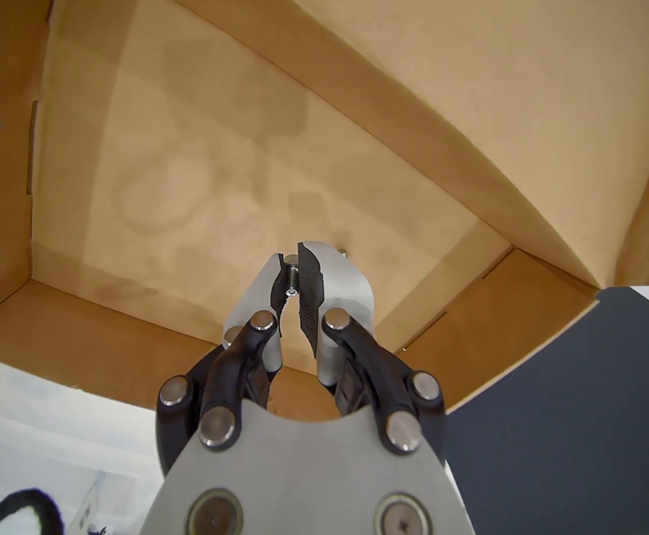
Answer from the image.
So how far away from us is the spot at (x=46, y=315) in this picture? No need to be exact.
around 6 in
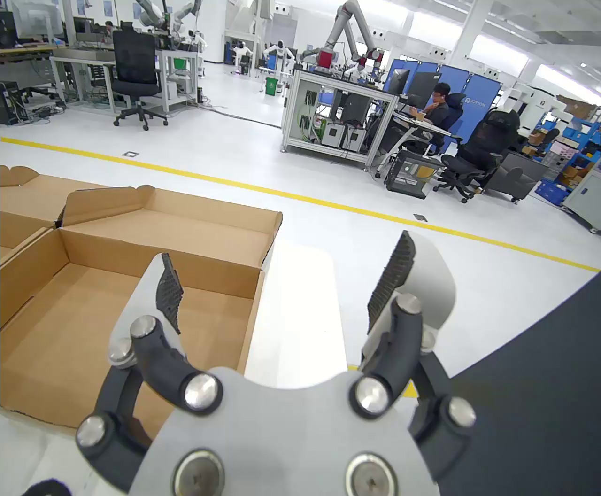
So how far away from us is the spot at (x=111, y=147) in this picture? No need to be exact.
around 87 in
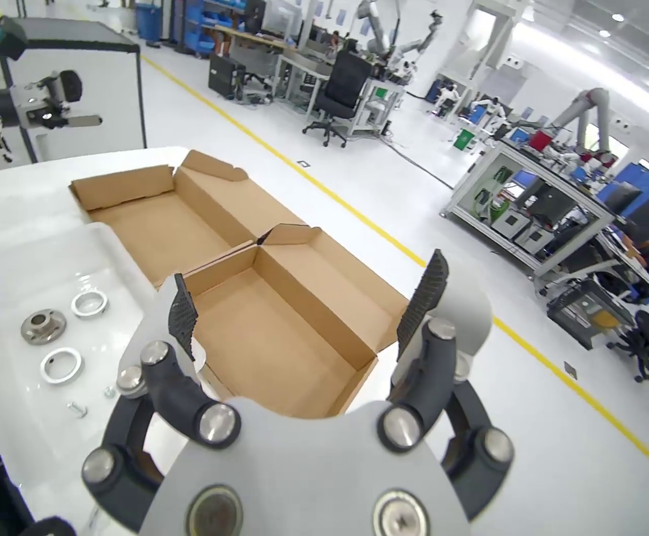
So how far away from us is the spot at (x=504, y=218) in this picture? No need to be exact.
around 99 in
